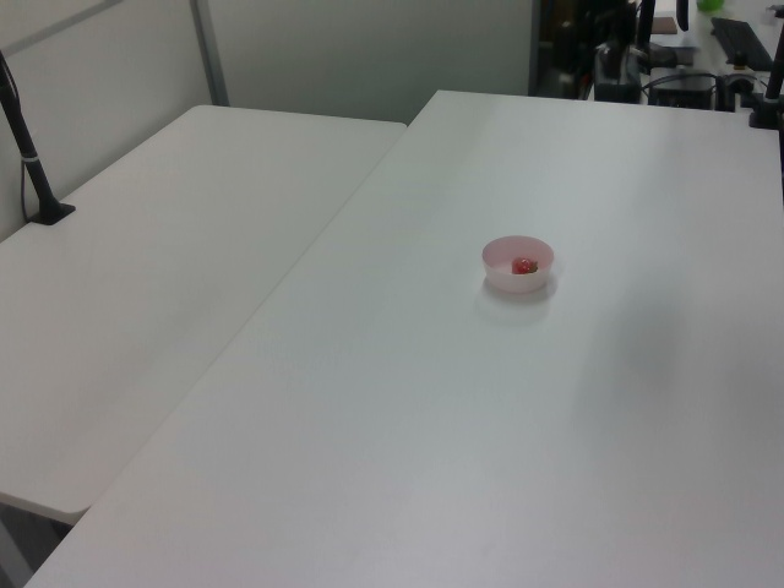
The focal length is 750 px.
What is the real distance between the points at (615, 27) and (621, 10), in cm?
2.8
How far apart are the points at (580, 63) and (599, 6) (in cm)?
7.2
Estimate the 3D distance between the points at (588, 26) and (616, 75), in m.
0.117
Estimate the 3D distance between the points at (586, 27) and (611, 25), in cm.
4.7
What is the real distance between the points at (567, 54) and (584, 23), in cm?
4.4
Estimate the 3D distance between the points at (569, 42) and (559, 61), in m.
0.032
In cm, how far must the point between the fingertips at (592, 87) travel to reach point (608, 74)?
4.4
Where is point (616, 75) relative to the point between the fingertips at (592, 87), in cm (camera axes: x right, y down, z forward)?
3.8, -2.1, 1.2
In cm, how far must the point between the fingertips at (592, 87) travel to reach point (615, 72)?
4.5
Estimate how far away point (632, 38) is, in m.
1.034
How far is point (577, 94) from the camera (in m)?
1.009
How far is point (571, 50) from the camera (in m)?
0.958
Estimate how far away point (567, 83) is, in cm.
100.1
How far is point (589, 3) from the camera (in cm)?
94.4
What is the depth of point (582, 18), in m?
0.961
